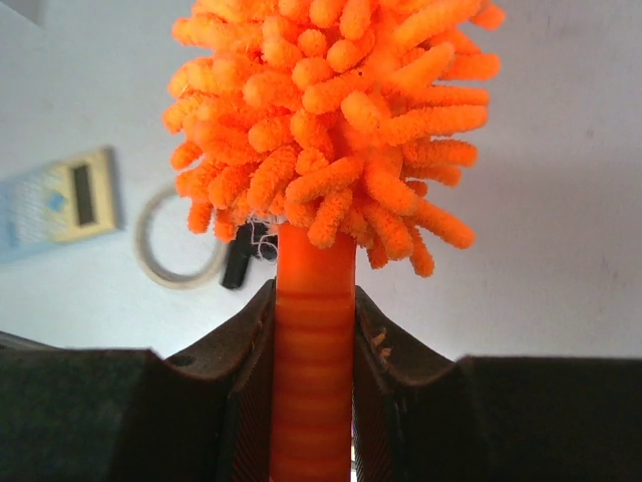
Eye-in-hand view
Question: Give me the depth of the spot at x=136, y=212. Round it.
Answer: 0.37 m.

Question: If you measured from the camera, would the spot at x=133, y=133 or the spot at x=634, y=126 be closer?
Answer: The spot at x=634, y=126.

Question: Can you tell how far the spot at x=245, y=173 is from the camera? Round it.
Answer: 0.10 m.

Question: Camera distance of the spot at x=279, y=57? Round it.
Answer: 0.10 m.

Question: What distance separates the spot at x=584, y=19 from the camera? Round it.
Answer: 0.28 m.

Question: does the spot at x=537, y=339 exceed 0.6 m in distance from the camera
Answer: No.

